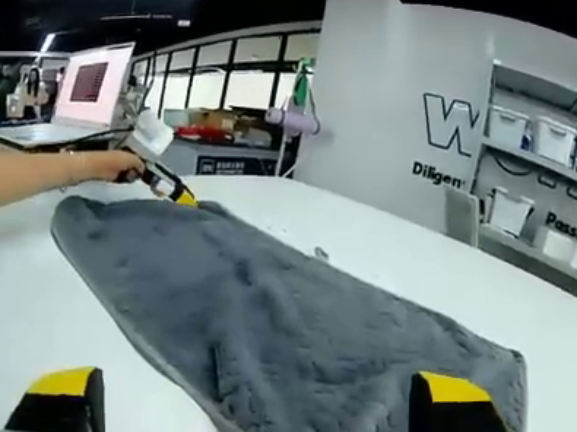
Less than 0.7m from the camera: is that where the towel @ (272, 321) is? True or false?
true

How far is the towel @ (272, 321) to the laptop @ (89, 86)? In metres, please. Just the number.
0.79

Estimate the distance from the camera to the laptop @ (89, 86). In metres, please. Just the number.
0.66

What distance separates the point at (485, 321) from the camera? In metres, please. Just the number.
0.39

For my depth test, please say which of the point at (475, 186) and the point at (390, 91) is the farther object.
point at (390, 91)

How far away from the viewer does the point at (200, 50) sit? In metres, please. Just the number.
4.63

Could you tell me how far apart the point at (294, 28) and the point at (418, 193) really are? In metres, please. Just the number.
2.62

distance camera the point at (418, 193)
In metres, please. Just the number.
2.51

